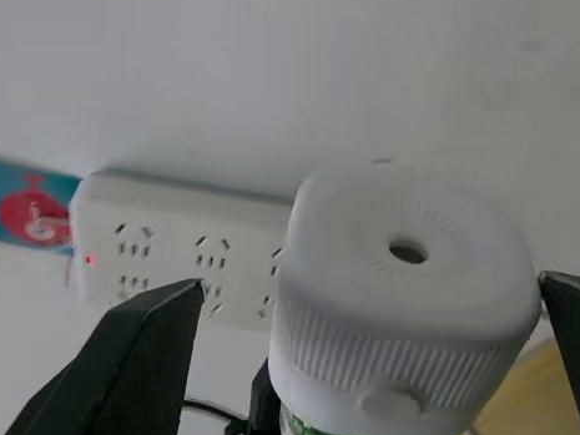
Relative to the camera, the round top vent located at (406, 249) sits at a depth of 9.6 centimetres.
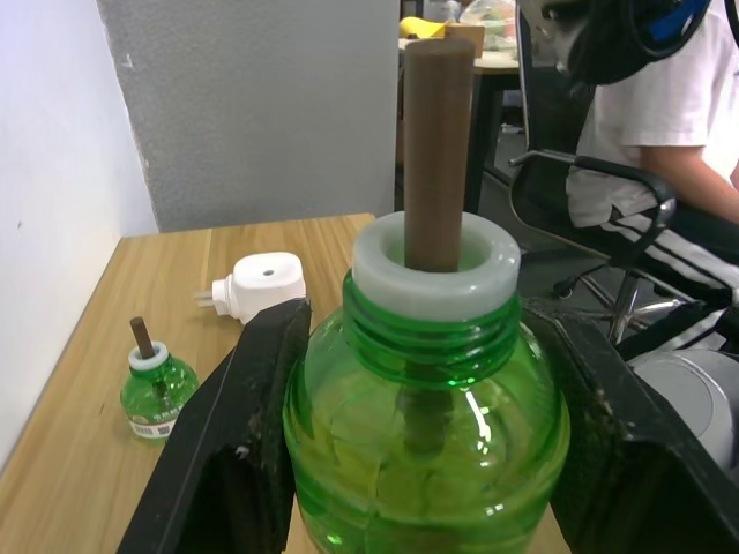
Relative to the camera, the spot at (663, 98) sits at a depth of 79.5 centimetres.
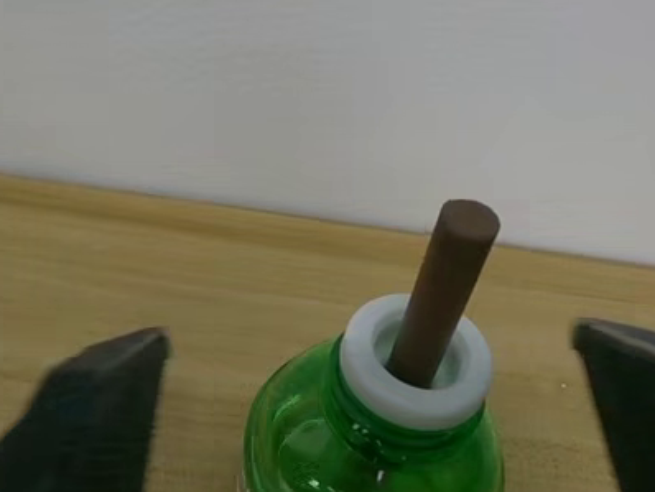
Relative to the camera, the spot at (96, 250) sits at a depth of 16.3 centimetres.
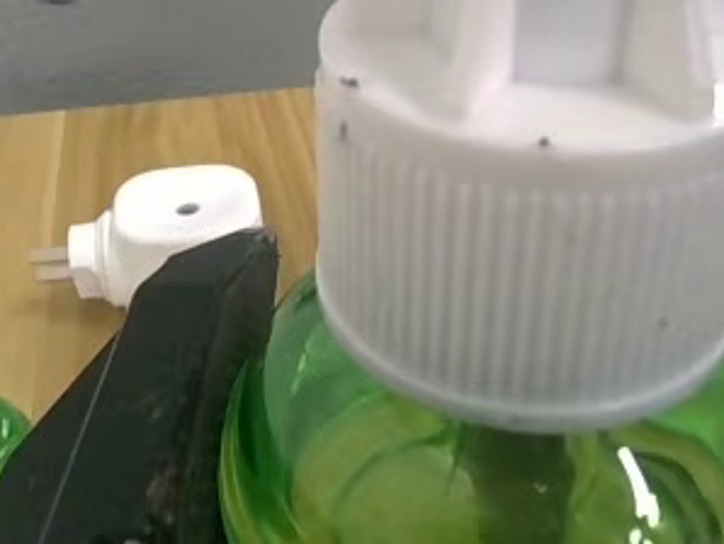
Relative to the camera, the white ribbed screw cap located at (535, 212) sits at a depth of 5.3 centimetres.
